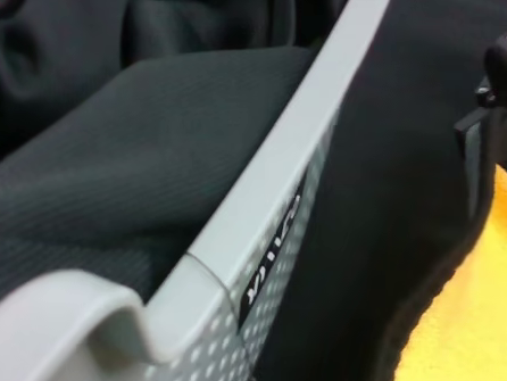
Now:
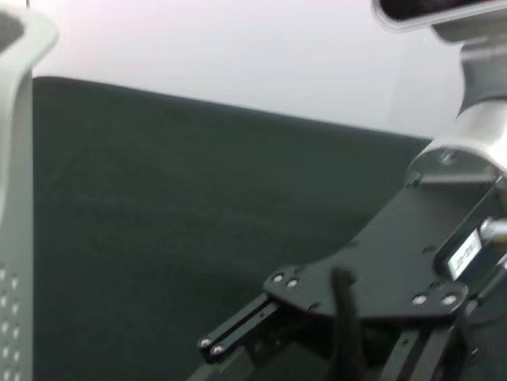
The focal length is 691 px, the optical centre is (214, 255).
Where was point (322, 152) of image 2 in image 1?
out of view
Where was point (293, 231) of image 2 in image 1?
out of view
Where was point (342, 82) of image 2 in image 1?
out of view
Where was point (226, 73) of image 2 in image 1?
out of view
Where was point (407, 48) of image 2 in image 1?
out of view
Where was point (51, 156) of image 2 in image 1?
out of view
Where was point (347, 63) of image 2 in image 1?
out of view
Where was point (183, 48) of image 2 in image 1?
out of view
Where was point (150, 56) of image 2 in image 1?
out of view
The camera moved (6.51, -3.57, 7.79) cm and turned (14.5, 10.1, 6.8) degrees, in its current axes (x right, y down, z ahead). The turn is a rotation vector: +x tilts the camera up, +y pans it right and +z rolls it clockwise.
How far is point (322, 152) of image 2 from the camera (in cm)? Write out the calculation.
Match in image 1: out of view, so can't triangulate
Depth by eye ≈ 62.6 cm
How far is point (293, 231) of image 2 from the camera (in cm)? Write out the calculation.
Match in image 1: out of view, so can't triangulate
Depth by eye ≈ 50.3 cm
